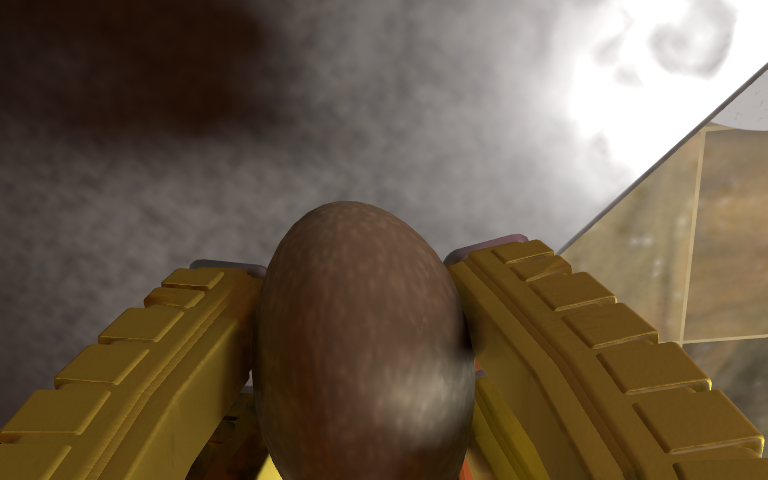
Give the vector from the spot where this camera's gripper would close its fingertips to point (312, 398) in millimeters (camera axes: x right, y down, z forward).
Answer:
(-7, 0, -40)

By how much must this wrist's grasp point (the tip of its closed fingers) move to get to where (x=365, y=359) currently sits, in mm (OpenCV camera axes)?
(1, -6, -40)

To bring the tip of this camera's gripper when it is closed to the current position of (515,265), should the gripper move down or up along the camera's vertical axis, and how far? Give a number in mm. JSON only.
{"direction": "up", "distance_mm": 19}

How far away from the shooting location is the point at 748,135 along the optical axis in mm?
1188

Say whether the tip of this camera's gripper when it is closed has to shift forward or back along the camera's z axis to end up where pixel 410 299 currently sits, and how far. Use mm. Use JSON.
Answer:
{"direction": "back", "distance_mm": 34}

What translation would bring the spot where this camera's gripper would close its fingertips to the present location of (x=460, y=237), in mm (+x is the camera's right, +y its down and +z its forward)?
(32, -25, 119)

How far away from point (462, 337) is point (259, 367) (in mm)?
34

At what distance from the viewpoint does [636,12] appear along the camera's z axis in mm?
229

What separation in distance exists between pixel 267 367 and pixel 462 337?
1.29 inches

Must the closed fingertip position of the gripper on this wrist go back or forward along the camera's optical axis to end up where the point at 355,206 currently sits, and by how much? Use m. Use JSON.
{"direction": "back", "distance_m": 0.020}

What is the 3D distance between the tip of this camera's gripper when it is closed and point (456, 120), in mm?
122

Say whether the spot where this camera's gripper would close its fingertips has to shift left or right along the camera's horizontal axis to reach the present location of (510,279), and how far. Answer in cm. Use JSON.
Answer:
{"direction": "right", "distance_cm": 2.5}

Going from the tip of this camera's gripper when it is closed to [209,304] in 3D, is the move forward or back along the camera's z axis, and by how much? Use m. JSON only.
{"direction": "back", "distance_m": 0.021}

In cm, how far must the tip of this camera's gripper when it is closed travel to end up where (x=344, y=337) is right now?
4.1

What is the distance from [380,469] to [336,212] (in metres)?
0.04

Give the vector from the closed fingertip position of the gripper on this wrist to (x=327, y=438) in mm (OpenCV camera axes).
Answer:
(-5, 5, -40)

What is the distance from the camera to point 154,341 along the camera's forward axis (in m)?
0.11

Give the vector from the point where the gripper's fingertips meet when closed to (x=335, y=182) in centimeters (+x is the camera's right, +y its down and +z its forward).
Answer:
(-1.4, -4.5, 10.9)

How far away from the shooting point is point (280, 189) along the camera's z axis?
0.837 feet

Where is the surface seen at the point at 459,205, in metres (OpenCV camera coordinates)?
(0.028, -0.013, 0.258)
